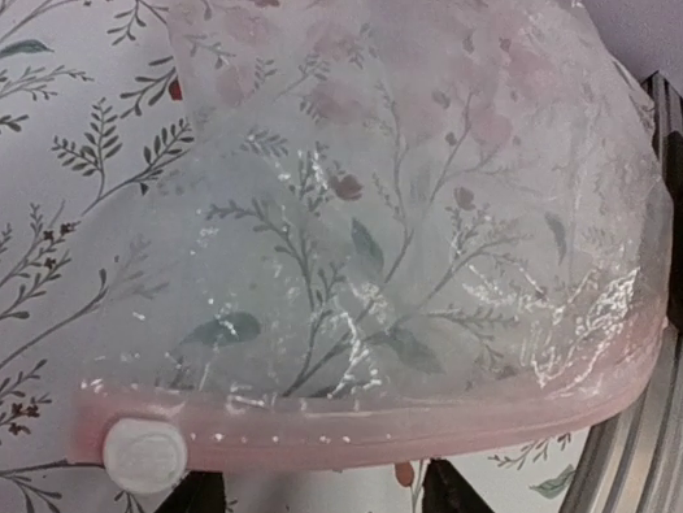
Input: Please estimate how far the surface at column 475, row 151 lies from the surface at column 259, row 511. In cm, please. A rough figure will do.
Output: 18 centimetres.
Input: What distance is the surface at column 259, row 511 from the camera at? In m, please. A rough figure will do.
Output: 0.12 metres.
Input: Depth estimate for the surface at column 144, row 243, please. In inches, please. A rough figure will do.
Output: 5 inches.
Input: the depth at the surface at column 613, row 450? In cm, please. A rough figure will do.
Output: 18 centimetres.
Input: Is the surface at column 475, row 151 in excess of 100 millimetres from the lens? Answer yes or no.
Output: Yes.
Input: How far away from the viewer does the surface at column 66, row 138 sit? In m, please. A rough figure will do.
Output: 0.14 metres.
